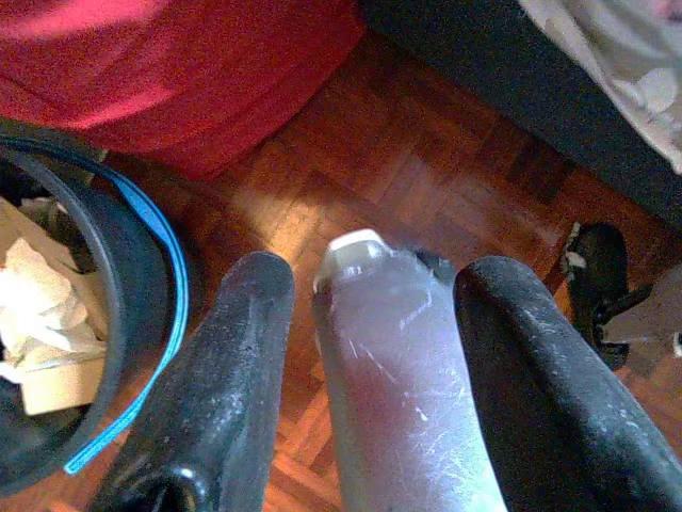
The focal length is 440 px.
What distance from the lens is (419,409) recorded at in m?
0.121

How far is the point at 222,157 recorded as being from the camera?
0.535 metres

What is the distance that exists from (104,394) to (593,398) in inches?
14.37

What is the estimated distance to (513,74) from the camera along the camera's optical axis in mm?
432

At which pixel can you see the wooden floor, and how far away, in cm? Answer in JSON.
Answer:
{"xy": [426, 160], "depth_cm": 59.3}

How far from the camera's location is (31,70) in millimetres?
255

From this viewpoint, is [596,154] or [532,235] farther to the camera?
[532,235]

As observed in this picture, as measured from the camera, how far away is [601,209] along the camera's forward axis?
589 millimetres

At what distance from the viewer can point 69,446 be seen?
342 mm

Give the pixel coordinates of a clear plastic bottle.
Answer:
(400, 384)

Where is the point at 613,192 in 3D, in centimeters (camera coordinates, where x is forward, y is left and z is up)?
(58.7, -37.8, 8.9)

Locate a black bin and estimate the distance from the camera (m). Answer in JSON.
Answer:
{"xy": [145, 289], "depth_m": 0.386}

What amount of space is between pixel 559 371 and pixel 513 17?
0.379 m

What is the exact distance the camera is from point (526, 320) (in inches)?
2.82

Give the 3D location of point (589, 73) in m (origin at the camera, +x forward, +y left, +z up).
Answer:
(0.347, -0.205, 0.150)

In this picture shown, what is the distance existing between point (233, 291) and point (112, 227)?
33.4cm

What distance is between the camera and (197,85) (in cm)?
37.7

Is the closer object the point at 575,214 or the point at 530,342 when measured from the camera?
the point at 530,342

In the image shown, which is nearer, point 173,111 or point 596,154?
point 173,111

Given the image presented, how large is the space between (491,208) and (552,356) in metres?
0.567
